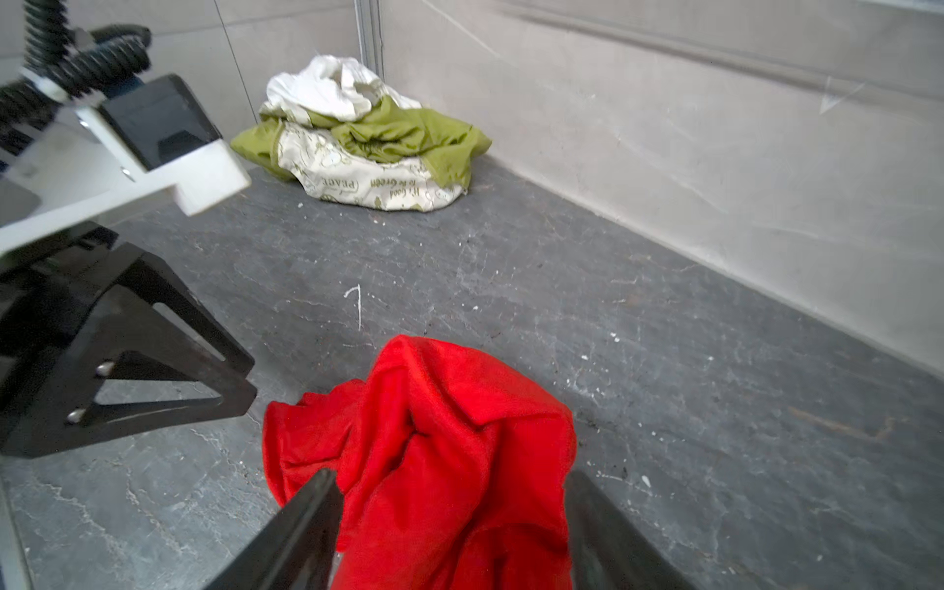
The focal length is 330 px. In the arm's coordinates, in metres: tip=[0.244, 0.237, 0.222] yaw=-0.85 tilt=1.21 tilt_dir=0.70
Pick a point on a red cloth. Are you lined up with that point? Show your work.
Red cloth: pixel (447, 441)
Going straight down, the gripper lands at: (435, 546)
Error right in the picture ≈ 0.005 m
Error up in the picture ≈ 0.046 m
Picture right, in the arm's axes = (cos(yaw), sin(yaw)) = (cos(-0.85), sin(-0.85)) = (0.660, -0.751)
Picture up, in the arm's axes = (-sin(yaw), cos(yaw)) = (0.751, 0.660)
Move = error right × picture right + error up × picture up = 0.005 × (0.660, -0.751) + 0.046 × (0.751, 0.660) = (0.038, 0.027) m
Target = tip + move = (0.244, 0.237) + (0.038, 0.027) = (0.282, 0.264) m
Length of the move = √(0.038² + 0.027²) = 0.047 m
Lined up (within 0.02 m)? 0.047 ≥ 0.02, so no
